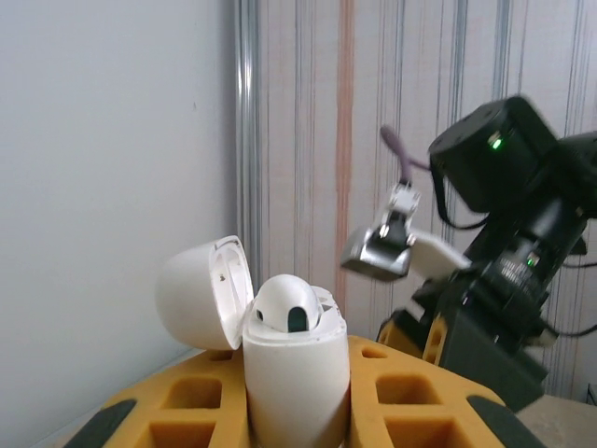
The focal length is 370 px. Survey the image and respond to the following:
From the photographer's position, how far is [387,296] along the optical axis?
808mm

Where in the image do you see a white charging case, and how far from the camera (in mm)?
(295, 373), 63 mm

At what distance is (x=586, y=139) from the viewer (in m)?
0.279

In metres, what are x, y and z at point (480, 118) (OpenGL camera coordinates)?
(0.130, 0.074, -0.255)

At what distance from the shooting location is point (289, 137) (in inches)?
34.38

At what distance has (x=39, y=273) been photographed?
0.569 metres

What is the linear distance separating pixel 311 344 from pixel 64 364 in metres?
0.712

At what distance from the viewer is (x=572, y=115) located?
625mm

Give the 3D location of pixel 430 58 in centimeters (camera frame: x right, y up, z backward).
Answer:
(26.7, 32.6, -71.7)

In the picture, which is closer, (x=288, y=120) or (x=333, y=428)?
(x=333, y=428)

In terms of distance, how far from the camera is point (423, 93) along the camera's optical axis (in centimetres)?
72.9

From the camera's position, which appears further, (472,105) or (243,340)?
(472,105)

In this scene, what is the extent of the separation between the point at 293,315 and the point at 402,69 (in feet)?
2.566

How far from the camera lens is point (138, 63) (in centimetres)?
69.6

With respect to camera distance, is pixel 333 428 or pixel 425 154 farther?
pixel 425 154

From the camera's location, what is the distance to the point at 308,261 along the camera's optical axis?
88.9 cm

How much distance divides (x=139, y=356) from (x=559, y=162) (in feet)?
2.565

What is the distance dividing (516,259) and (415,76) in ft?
1.955
